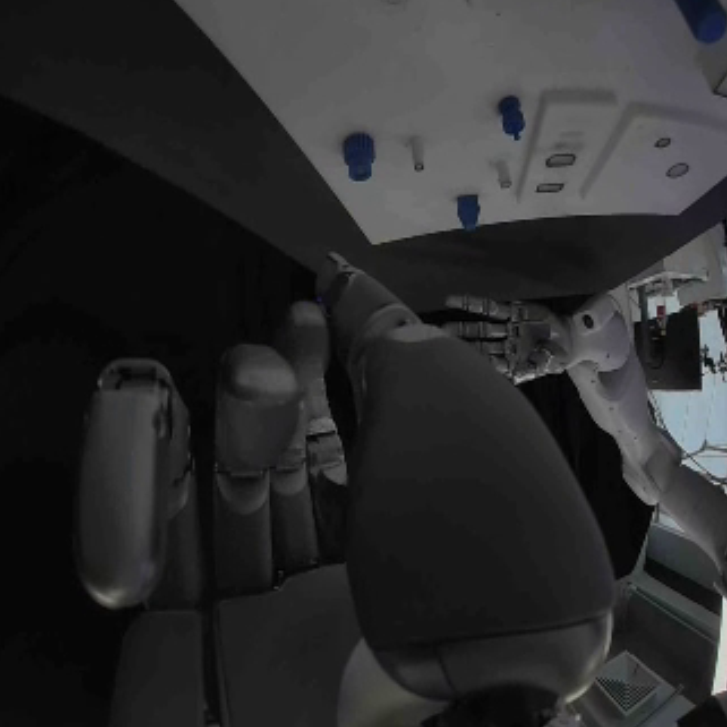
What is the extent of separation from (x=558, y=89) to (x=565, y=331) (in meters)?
0.315

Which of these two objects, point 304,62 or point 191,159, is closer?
point 304,62

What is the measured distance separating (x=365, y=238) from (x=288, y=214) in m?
0.103

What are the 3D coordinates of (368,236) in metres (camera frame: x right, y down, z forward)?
(0.005, -0.115, 0.334)

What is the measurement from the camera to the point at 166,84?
0.121m

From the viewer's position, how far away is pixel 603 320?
1.111ft

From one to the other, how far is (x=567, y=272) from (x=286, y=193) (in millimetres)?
491

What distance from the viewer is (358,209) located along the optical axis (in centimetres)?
27.6

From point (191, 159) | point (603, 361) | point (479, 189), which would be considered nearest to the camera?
point (191, 159)

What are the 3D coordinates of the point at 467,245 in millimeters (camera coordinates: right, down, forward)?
(135, -124, 373)

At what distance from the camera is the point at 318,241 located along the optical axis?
343 mm

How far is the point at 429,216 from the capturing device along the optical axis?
29.6 cm

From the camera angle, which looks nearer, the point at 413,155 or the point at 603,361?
the point at 413,155

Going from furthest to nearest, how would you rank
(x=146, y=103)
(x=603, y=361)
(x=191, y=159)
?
(x=603, y=361)
(x=191, y=159)
(x=146, y=103)

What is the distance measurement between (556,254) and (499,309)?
12.0cm

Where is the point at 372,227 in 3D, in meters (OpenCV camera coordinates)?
(0.010, -0.117, 0.316)

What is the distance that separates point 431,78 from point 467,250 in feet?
0.892

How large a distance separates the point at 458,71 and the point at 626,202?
0.782 feet

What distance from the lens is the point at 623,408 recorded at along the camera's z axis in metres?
0.379

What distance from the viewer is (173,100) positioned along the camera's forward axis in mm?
132

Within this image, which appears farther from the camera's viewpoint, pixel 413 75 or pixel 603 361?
pixel 603 361

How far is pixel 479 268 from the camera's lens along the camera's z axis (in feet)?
1.518

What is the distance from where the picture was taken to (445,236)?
0.348 meters
